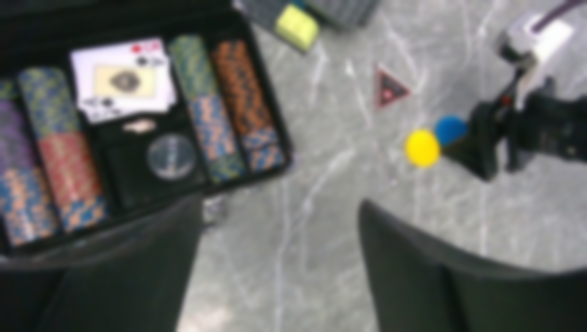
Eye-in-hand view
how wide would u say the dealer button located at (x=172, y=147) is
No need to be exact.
5 cm.
